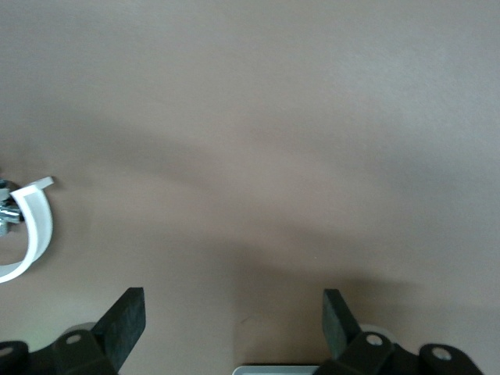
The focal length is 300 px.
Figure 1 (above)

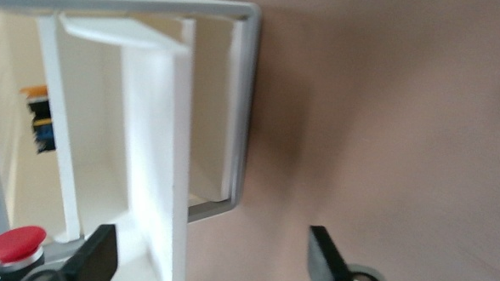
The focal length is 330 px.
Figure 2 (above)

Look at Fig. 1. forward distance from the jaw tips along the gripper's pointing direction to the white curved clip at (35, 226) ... 0.132 m
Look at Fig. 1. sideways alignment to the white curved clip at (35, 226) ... left 0.203 m
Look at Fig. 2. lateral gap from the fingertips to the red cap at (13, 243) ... left 0.158 m
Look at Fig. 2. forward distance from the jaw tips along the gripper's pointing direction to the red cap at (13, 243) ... 0.083 m
